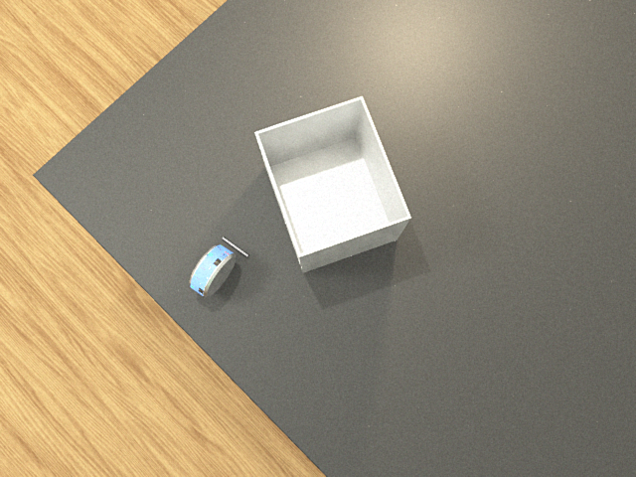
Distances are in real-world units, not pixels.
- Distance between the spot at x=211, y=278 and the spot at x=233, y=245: 4 inches
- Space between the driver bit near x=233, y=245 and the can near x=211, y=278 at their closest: 1 inch
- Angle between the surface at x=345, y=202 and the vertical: 90°
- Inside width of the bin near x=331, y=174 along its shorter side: 7 inches
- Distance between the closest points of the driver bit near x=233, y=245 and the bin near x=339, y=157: 3 inches
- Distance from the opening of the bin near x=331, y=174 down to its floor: 6 inches
